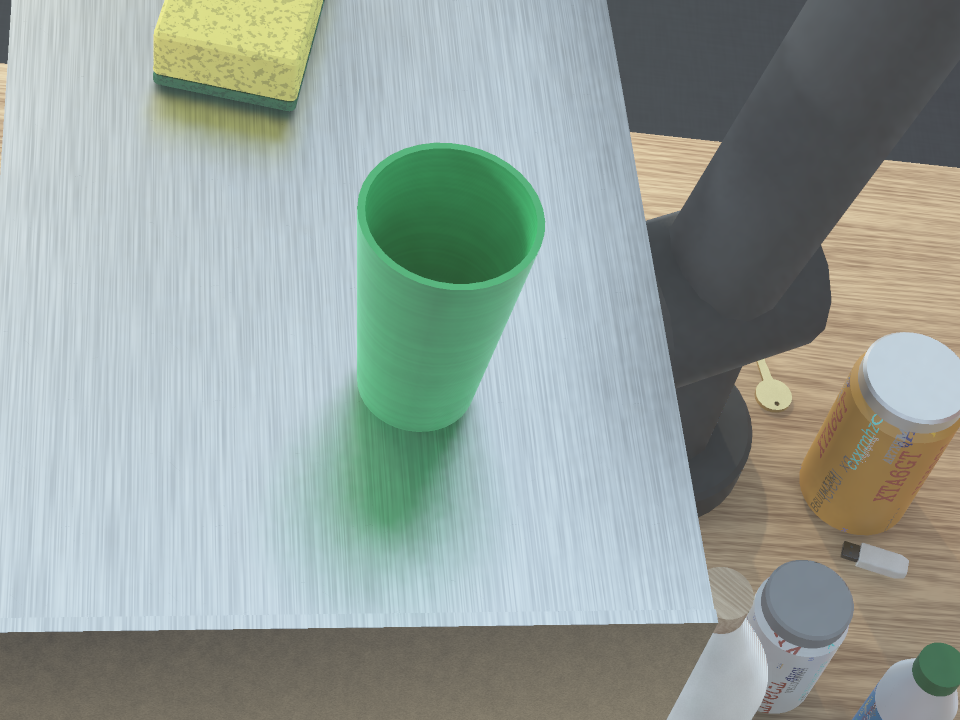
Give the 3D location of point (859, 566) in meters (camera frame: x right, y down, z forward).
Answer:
(0.268, 0.146, 1.366)

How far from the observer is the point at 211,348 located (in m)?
0.831

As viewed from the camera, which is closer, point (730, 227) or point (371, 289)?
point (371, 289)

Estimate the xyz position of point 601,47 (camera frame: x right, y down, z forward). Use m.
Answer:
(0.061, -0.157, 0.970)

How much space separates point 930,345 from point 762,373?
176mm

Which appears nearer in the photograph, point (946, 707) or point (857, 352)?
point (946, 707)

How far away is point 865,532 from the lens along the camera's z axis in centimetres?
137.4

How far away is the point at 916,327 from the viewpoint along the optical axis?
4.932 ft

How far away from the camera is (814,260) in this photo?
4.010 feet

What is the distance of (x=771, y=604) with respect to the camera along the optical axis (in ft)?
3.978

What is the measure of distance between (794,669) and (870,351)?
220mm

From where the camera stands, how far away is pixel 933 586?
4.490 ft

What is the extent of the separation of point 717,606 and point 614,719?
13.2 cm

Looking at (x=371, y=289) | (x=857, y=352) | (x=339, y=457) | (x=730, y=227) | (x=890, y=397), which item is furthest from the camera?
(x=857, y=352)

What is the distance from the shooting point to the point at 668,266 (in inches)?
46.89

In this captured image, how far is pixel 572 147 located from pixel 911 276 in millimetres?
674

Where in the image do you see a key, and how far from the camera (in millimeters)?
[771, 391], 1442 millimeters

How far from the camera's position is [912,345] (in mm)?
1300

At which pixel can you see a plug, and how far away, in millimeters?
[876, 559], 1362 millimeters
